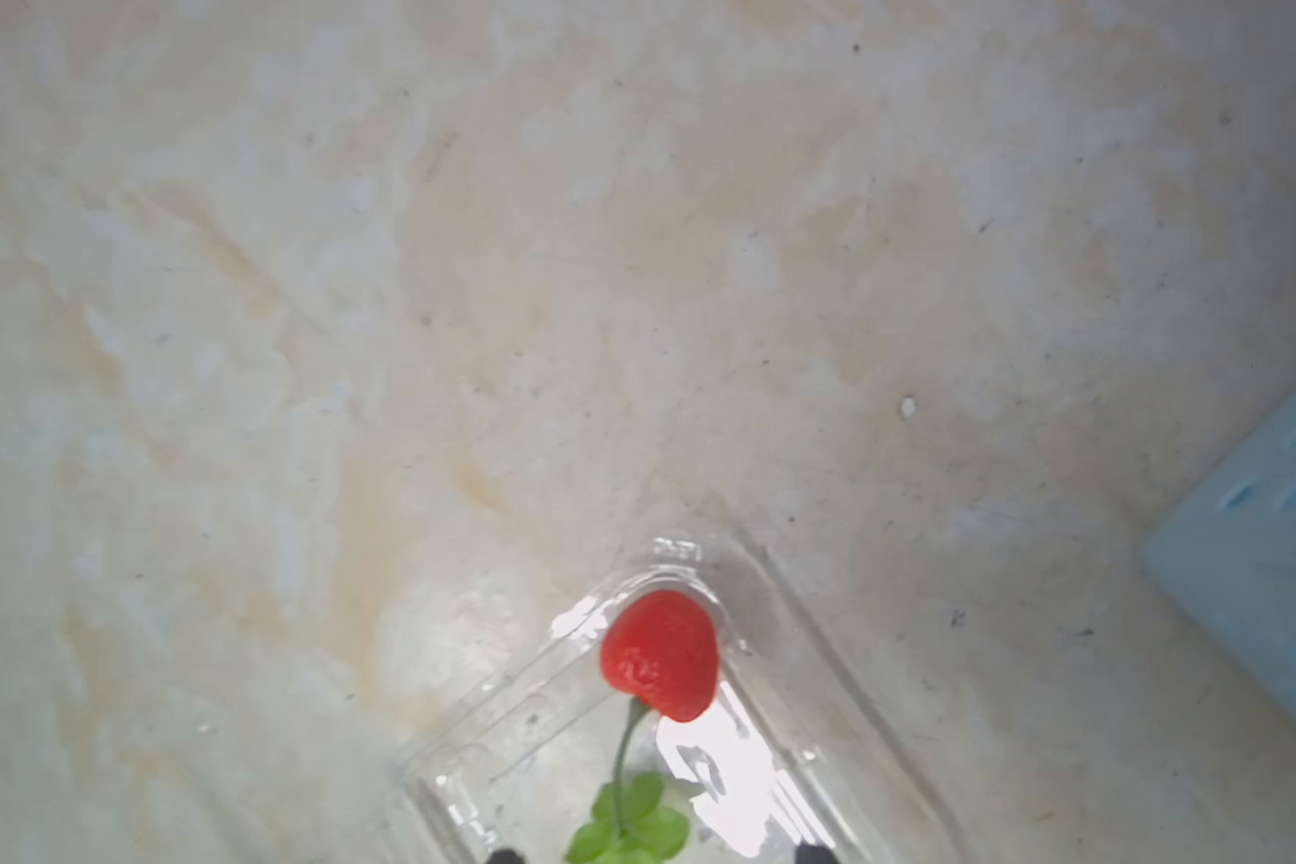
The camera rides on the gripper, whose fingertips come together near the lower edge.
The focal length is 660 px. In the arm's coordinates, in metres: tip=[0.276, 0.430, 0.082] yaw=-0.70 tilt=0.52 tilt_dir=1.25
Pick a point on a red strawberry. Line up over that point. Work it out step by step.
Red strawberry: at (659, 660)
Spot straight below the gripper: (723, 708)
Offset right in the picture: about -0.010 m
Offset up in the picture: about 0.015 m
Picture right, in the arm's axes = (cos(yaw), sin(yaw)) = (cos(-0.70), sin(-0.70)) = (0.765, -0.644)
Picture up, in the arm's axes = (-sin(yaw), cos(yaw)) = (0.644, 0.765)
Move = offset right * picture right + offset up * picture up = -0.010 * (0.765, -0.644) + 0.015 * (0.644, 0.765) = (0.002, 0.018) m
Goal = tip + move = (0.276, 0.430) + (0.002, 0.018) = (0.278, 0.448) m
Length of the move = sqrt(0.002^2 + 0.018^2) = 0.018 m
Lined up already (within 0.02 m)? 0.018 < 0.02, so yes
